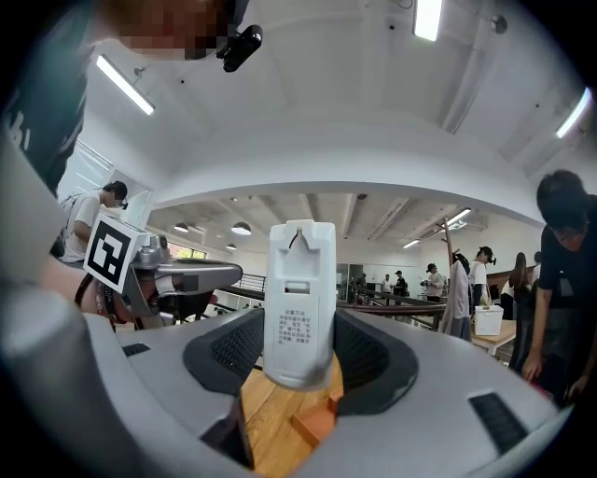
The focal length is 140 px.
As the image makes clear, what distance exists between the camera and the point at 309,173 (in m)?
1.461

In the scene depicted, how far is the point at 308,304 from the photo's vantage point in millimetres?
90

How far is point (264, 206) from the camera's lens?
16.694 ft

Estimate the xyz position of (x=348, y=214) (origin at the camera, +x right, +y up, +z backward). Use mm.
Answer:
(1751, 939, -4954)

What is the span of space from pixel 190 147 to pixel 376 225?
21.792 feet

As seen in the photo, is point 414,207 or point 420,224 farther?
point 420,224

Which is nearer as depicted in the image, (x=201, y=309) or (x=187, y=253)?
(x=201, y=309)

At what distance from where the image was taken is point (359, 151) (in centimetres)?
143.3

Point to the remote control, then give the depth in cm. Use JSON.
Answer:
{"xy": [300, 303], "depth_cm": 9.1}

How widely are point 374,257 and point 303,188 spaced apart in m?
6.106

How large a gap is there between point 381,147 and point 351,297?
6764mm

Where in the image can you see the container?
(318,425)

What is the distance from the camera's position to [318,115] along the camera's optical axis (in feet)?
5.858

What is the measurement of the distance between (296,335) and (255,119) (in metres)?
3.068

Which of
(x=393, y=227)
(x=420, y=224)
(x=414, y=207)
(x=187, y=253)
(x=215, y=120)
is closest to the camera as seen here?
(x=215, y=120)

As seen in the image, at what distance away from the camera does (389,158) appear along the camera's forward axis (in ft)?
4.362

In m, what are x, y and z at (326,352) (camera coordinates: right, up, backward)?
(0.018, -0.079, -0.083)

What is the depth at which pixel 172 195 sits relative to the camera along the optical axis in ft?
6.556

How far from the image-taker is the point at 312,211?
17.845ft
